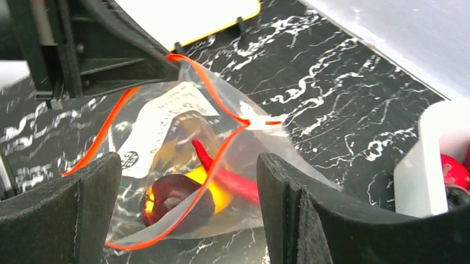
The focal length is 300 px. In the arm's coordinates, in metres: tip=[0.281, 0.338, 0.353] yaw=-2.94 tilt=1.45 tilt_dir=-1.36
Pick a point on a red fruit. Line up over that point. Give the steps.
Red fruit: pixel (455, 172)
Going straight down, the gripper lands at: (218, 259)
Gap right in the picture ~ 0.320 m
Gap up in the picture ~ 0.084 m
Picture right, in the arm's axes = (cos(yaw), sin(yaw)) = (cos(-2.94), sin(-2.94)) = (-0.980, -0.200)
Picture up, in the arm's axes = (-sin(yaw), cos(yaw)) = (0.200, -0.980)
Move = gap right * picture right + gap up * picture up = 0.320 * (-0.980, -0.200) + 0.084 * (0.200, -0.980) = (-0.297, -0.146) m
Goal = tip + move = (0.281, 0.338) + (-0.297, -0.146) = (-0.016, 0.192) m
Distance to move = sqrt((-0.297)**2 + (-0.146)**2) = 0.331 m
Already lined up (within 0.02 m)? 0.331 >= 0.02, so no
